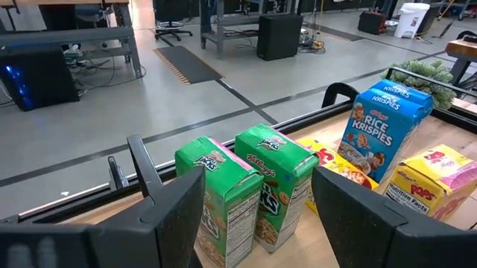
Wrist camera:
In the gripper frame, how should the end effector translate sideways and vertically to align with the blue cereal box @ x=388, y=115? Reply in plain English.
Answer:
To center the blue cereal box @ x=388, y=115 on the tool axis, the gripper moves 17.8 centimeters to the right and 2.4 centimeters down.
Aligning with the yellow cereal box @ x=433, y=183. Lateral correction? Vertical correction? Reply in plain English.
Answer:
Move 15.9 centimeters to the right and 5.5 centimeters down.
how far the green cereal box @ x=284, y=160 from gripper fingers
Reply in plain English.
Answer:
About 9.7 centimeters straight-line.
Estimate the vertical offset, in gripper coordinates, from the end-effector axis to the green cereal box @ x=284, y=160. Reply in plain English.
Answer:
The up/down move of the end effector in its own frame that lines it up with the green cereal box @ x=284, y=160 is 3.3 centimeters down.
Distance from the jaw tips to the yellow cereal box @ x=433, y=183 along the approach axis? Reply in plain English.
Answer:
Around 8.6 centimeters to go.
